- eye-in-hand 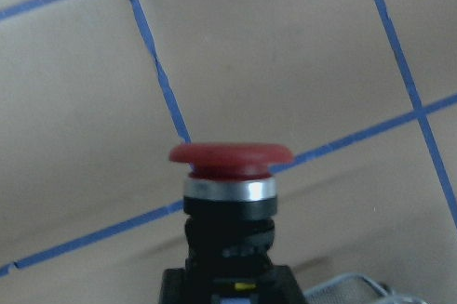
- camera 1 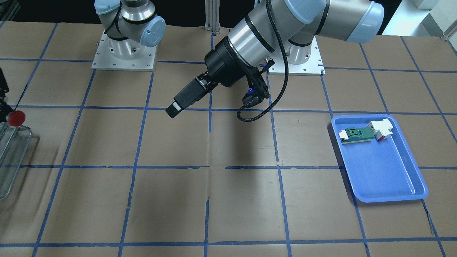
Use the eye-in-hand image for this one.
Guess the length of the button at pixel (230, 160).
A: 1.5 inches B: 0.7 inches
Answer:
A
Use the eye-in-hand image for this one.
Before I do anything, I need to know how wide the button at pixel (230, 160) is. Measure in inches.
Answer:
0.5 inches
